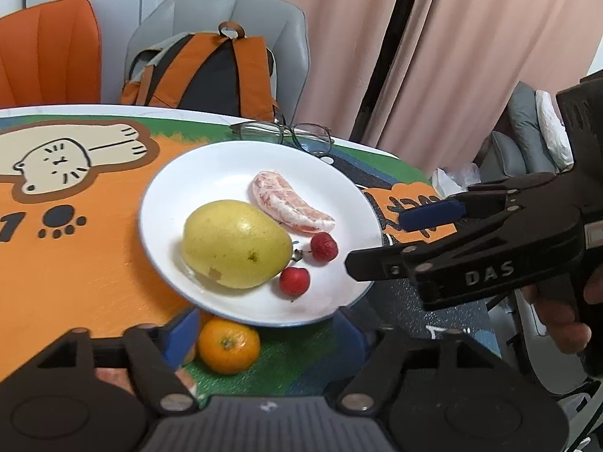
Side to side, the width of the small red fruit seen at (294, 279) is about 23 millimeters.
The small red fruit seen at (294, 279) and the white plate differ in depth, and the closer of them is the small red fruit.
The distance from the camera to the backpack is 592 millimeters.
